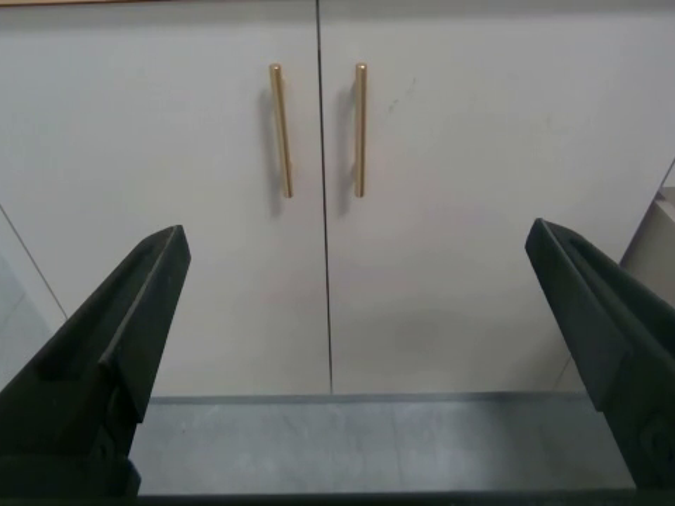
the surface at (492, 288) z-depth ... 0.58 metres
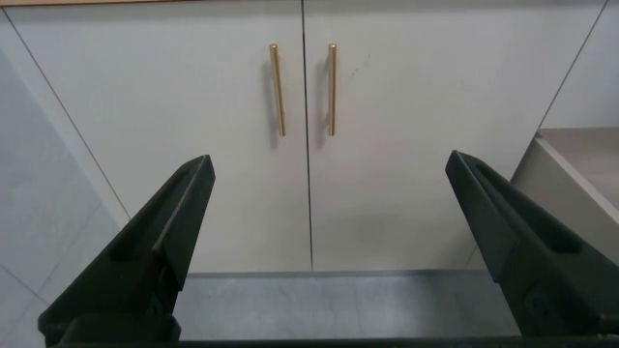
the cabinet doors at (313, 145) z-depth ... 0.49 metres
